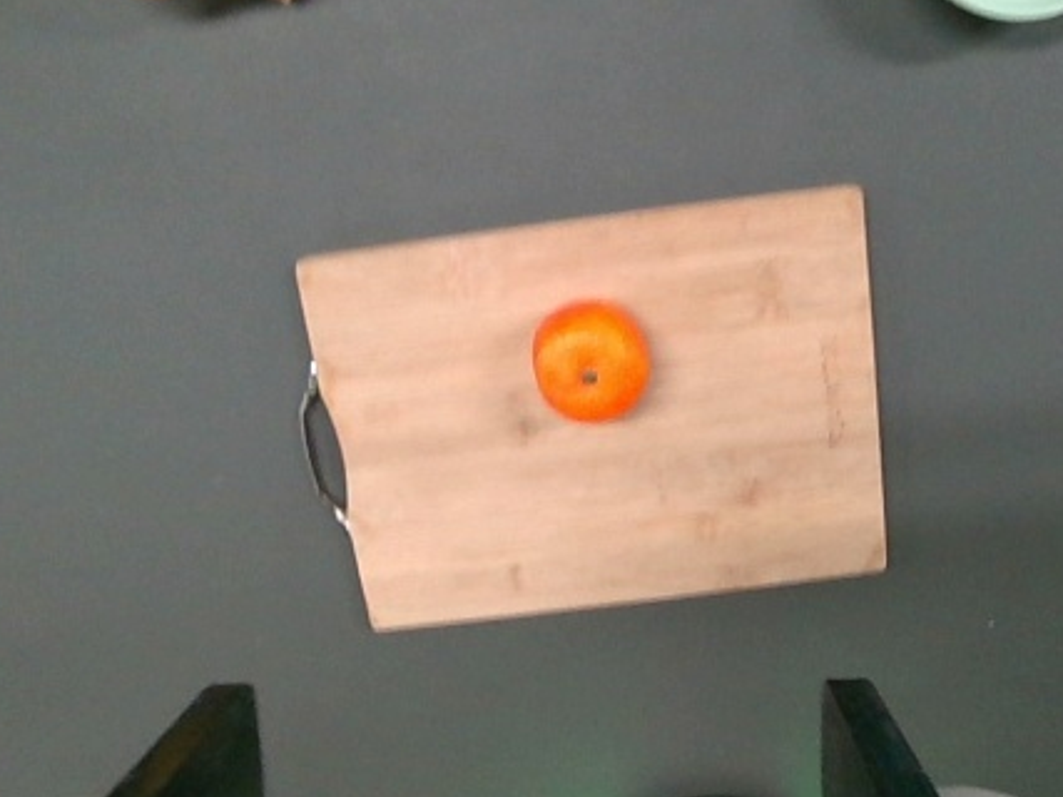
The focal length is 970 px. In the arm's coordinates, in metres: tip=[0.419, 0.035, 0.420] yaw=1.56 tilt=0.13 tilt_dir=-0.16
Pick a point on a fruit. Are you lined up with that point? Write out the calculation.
Fruit: pixel (588, 344)
Going straight down, the gripper lands at: (598, 351)
Offset right in the image: about -0.005 m
Offset up in the image: about 0.004 m
Image right, in the arm's axes = (cos(yaw), sin(yaw)) = (cos(1.56), sin(1.56)) = (0.011, 1.000)
Image up, in the arm's axes = (-sin(yaw), cos(yaw)) = (-1.000, 0.011)
Move = offset right * image right + offset up * image up = -0.005 * (0.011, 1.000) + 0.004 * (-1.000, 0.011) = (-0.004, -0.005) m
New position = tip + move = (0.419, 0.035) + (-0.004, -0.005) = (0.415, 0.030) m
Length of the move = sqrt((-0.004)^2 + (-0.005)^2) = 0.006 m
Lined up (within 0.02 m)? 0.006 < 0.02, so yes
